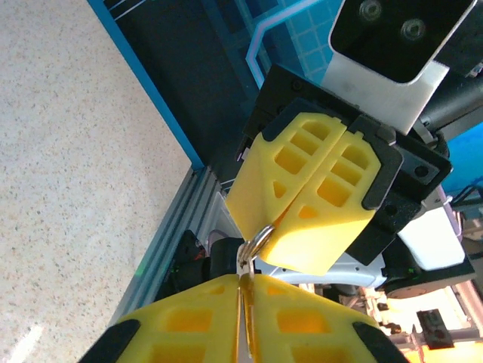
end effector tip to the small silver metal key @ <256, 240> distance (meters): 0.017
